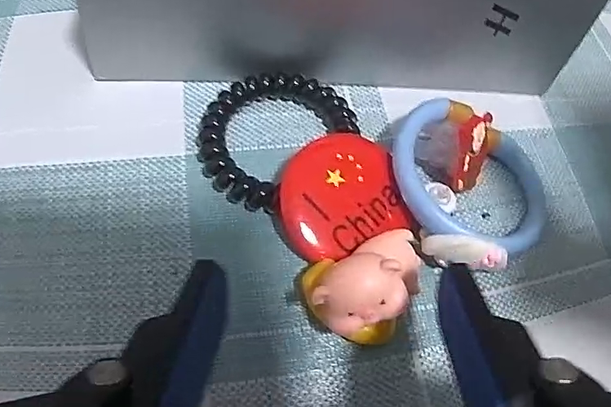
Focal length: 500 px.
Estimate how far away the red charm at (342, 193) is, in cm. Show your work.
True span: about 3.7 cm
Endpoints: (278, 217), (392, 175)
Apparent span = sqrt((392 - 278)^2 + (217 - 175)^2) = 121 px
Distance from the camera = focal length * true span / apparent span = 500 * 3.7 / 121 = 15.3 cm
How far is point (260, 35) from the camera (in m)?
0.157
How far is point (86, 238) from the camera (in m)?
0.134
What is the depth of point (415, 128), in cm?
15.6
